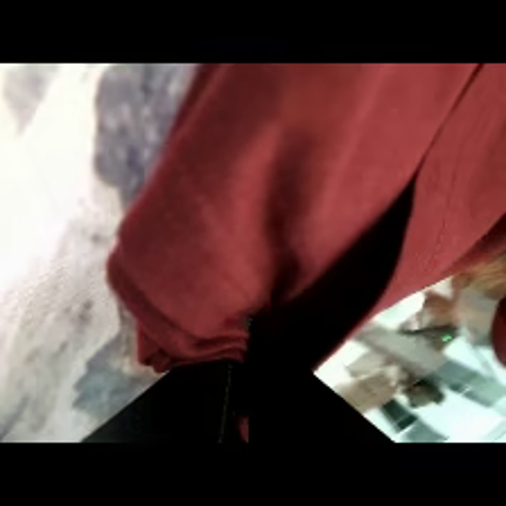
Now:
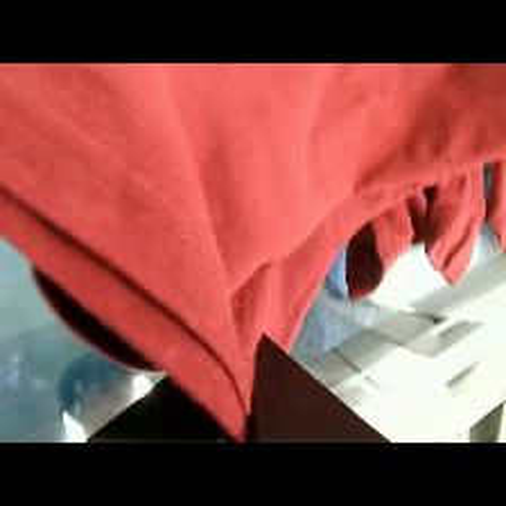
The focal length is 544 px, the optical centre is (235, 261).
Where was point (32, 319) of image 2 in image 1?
out of view
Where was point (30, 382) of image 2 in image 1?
out of view
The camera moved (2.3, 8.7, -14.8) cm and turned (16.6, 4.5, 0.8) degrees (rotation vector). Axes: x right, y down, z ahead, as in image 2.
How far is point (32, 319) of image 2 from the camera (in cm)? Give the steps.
Same point in image 1: out of view, so can't triangulate
Estimated depth ≈ 27.3 cm
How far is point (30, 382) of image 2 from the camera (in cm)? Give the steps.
Same point in image 1: out of view, so can't triangulate
Estimated depth ≈ 28.5 cm
